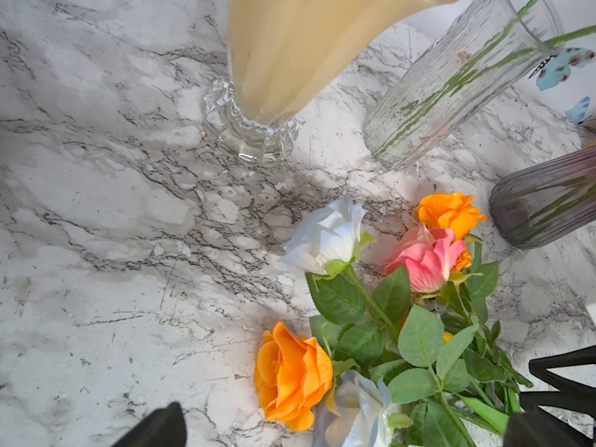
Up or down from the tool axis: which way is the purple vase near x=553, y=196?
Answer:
down
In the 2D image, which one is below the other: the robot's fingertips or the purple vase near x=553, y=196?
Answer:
the robot's fingertips
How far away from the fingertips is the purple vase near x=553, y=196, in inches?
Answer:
16.0 inches
